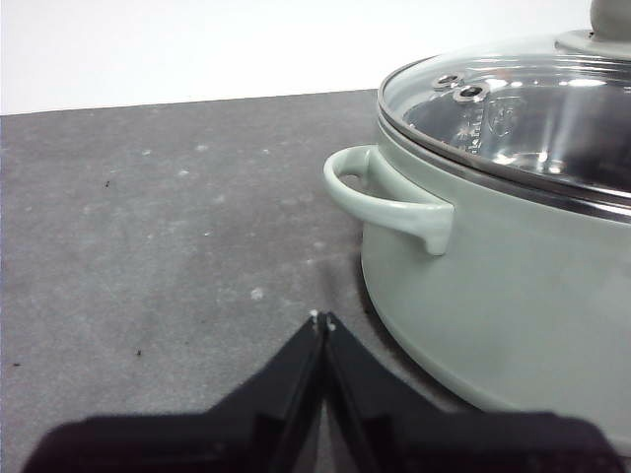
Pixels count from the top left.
The spot at pixel (x=158, y=291) and the spot at pixel (x=504, y=207): which one is nearer to the camera? Tell me briefly. Should be the spot at pixel (x=504, y=207).
Judging from the image, how far is the spot at pixel (x=337, y=249) from the spot at pixel (x=397, y=62)? (in m) Tell me briefly. 0.508 m or so.
distance camera the spot at pixel (x=397, y=62)
(in m) Tell me briefly. Close to 0.752 m.
Which one's nearer, the spot at pixel (x=337, y=249) or the spot at pixel (x=382, y=26)? Tell me briefly. The spot at pixel (x=337, y=249) is nearer.
how far is the spot at pixel (x=504, y=207) from the spot at pixel (x=158, y=291) in real life
(in m) Tell me briefly. It's about 0.248 m.
How far from the camera would you say the spot at pixel (x=551, y=339) is? (in m) Tell me briefly. The depth is 0.174 m.
